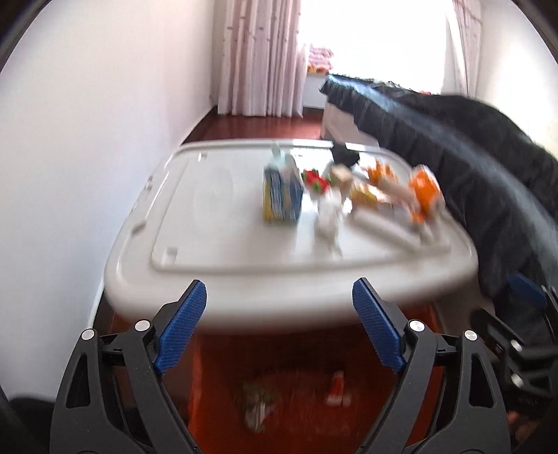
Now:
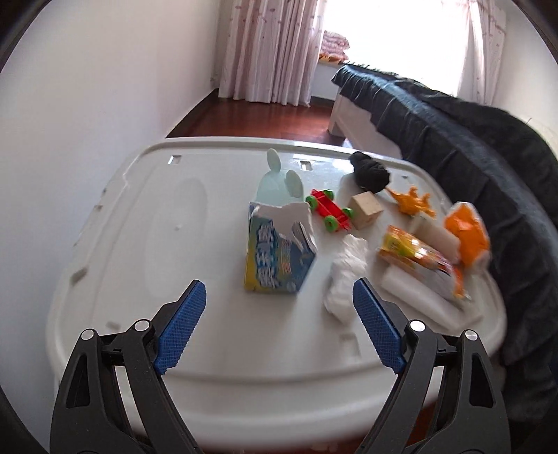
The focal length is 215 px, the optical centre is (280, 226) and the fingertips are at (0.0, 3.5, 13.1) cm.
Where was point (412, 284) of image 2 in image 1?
[378, 219]
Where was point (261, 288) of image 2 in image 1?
[273, 219]
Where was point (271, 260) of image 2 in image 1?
[279, 194]
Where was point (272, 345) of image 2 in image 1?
[283, 250]
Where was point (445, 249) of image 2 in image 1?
[405, 198]
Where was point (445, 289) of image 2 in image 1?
[405, 222]
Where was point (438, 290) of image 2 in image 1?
[400, 223]
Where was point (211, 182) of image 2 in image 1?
[233, 168]
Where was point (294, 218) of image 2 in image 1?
[290, 170]
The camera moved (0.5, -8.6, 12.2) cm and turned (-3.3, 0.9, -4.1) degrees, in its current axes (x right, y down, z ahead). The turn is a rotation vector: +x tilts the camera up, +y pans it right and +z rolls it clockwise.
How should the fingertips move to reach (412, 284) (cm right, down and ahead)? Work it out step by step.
Same point in image 1: (378, 219)
Lens distortion: too large to triangulate
Depth ≈ 20.0 cm
Right of the camera ≈ 14.6 cm
Down from the camera ≈ 6.3 cm
From the fingertips = (right, down, depth) − fingertips = (14.6, 6.3, 20.0) − (0.0, 3.5, 13.1) = (14.6, 2.8, 6.9) cm
Is that point where the fingertips would close? no
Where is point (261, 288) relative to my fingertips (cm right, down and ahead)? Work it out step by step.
Same point in image 1: (273, 219)
Lens distortion: small
With the camera's turn undone = (273, 219) rotated by (3.3, -0.9, 4.1) degrees = (271, 206)
Disparity in y = 206 − 288 = -82 px
Pixels from centre = 206 − 226 = -20 px
Depth = (focal length × move down − pixels from centre × move ahead) ÷ disparity = (215 × (-8.6) − (-20) × 12.2) ÷ (-82) = (-1849 − (-244)) ÷ (-82) = -1605 ÷ (-82) = 19.6 cm
Right of the camera ≈ -1.8 cm
Down from the camera ≈ 5.8 cm
From the fingertips = (right, down, depth) − fingertips = (-1.8, 5.8, 19.6) − (0.0, 3.5, 13.1) = (-1.8, 2.3, 6.5) cm
Is that point where the fingertips would close? no
